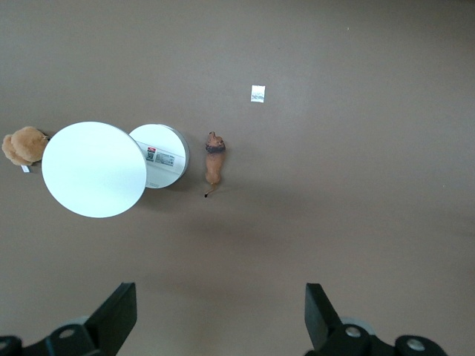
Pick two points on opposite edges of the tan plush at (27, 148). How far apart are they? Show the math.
Real span ~ 5.9 cm
Edge pixels: (18, 130), (33, 161)
Apparent span = sqrt((33 - 18)**2 + (161 - 130)**2) = 34 px
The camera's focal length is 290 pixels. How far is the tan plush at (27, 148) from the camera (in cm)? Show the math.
Distance = focal length * real span / apparent span = 290 * 5.9 / 34 = 50.3 cm
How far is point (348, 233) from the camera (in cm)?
57.8
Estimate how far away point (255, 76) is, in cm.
52.5
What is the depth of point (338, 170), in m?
0.56
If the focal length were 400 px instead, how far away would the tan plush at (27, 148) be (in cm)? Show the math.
Distance = focal length * real span / apparent span = 400 * 5.9 / 34 = 69.4 cm
